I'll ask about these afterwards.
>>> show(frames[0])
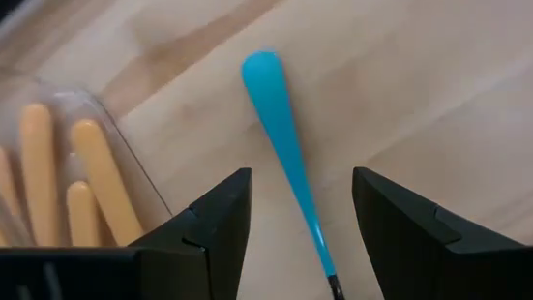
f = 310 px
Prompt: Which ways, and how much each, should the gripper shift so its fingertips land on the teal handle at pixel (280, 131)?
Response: 0.009 meters left; 0.001 meters up; 0.048 meters forward

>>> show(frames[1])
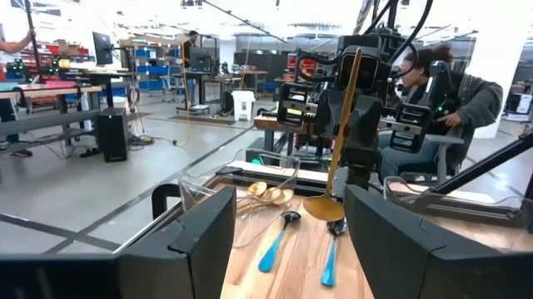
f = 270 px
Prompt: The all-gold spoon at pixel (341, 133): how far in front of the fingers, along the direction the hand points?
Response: 0.181 meters

